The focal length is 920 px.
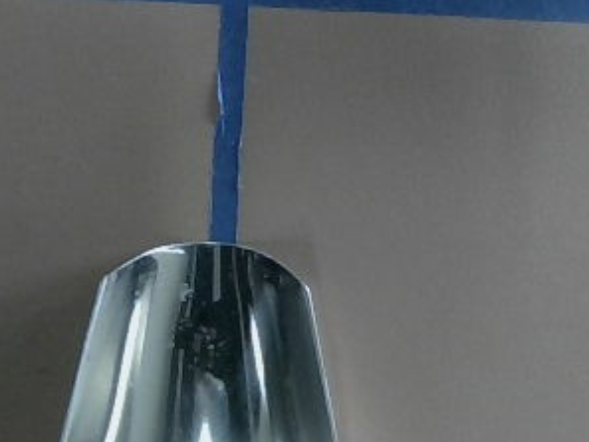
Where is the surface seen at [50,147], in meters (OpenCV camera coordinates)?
(-0.086, -0.026, 0.328)

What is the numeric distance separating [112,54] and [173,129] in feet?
0.112

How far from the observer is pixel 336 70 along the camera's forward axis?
0.327 meters

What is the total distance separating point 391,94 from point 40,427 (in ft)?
0.566

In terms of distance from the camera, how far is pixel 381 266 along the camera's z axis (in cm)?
32.6

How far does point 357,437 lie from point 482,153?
11.1cm

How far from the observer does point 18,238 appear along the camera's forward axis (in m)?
0.328

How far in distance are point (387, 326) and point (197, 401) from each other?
0.073 meters

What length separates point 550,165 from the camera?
12.83 inches

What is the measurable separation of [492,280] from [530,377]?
0.123 feet

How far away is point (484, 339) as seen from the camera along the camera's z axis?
0.326 metres

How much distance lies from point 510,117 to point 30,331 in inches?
7.37

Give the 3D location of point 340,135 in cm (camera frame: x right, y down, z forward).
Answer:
(1.6, -3.0, 32.7)

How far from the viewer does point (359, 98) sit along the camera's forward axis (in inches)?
12.86

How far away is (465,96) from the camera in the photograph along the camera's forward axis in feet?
1.071

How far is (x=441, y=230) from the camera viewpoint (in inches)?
12.85

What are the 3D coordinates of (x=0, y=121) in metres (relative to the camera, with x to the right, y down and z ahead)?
(-0.104, -0.035, 0.328)

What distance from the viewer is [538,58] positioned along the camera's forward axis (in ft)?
1.069
